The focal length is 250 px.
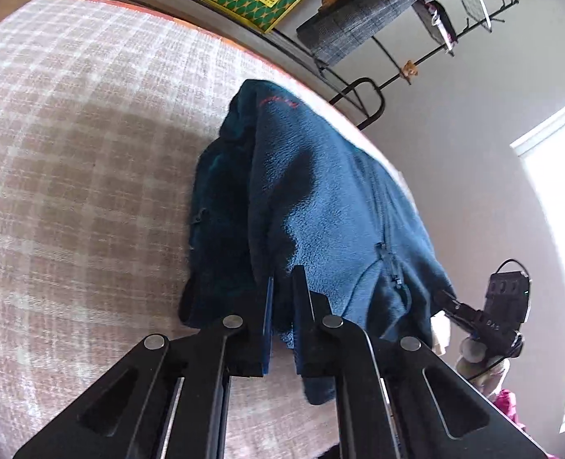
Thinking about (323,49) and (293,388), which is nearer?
(293,388)

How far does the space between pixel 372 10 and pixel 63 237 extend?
100.4cm

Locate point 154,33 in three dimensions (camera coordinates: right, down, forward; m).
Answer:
(-0.203, -0.303, 0.269)

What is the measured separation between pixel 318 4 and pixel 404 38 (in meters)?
0.63

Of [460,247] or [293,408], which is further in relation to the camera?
[460,247]

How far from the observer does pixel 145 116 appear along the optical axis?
0.718ft

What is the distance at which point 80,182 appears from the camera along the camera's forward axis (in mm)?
157

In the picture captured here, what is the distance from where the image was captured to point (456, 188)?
3.761 ft

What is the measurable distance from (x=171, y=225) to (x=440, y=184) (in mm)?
1447

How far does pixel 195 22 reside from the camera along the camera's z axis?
0.83 metres

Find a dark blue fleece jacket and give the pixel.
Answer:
[320, 203]

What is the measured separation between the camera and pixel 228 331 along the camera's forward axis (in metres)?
0.07

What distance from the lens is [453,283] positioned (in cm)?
110.9

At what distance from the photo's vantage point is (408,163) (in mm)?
1394

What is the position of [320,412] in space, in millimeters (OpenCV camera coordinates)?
(43, 208, 228)

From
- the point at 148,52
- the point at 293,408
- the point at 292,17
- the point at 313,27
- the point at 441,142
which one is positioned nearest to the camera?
the point at 293,408

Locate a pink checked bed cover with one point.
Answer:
[53,153]

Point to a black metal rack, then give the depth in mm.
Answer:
(361,92), 1359 mm

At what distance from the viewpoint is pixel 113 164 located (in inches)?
7.16

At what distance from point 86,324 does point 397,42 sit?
1846 mm
